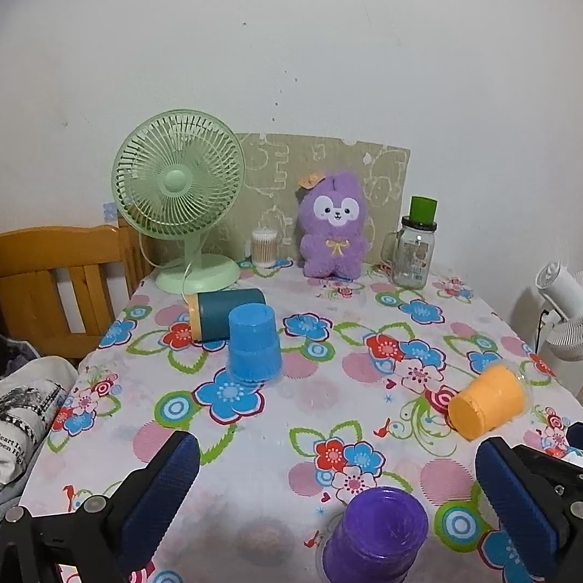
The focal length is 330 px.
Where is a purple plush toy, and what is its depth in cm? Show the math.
Position in the image: (333, 211)
Edge pixels: (302, 227), (363, 224)
Apparent span = sqrt((363 - 302)^2 + (227 - 224)^2) = 61 px
True span: about 12.4 cm
Depth = focal length * true span / apparent span = 330 * 12.4 / 61 = 67.1 cm
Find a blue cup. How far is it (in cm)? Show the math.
Position in the image: (255, 345)
Edge pixels: (255, 302), (255, 382)
Apparent span = 382 - 302 = 80 px
True span: about 9.4 cm
Depth = focal length * true span / apparent span = 330 * 9.4 / 80 = 38.8 cm
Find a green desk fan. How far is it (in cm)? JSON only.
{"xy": [180, 167], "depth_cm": 41.0}
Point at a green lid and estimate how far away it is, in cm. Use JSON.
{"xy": [423, 208], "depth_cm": 59.6}
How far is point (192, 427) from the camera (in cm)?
32.1
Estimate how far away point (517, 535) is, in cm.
7.1
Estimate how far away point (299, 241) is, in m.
0.734
